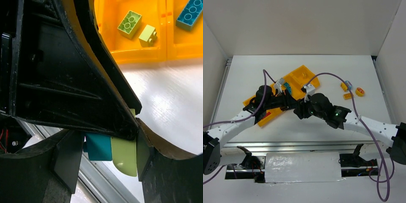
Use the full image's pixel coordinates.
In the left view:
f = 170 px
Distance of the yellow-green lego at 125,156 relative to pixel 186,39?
About 28.7 centimetres
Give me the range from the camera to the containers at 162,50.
About 28.3 centimetres
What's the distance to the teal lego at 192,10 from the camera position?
About 29.8 centimetres
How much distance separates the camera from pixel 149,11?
About 34.9 centimetres
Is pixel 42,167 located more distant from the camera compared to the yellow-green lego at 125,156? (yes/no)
No
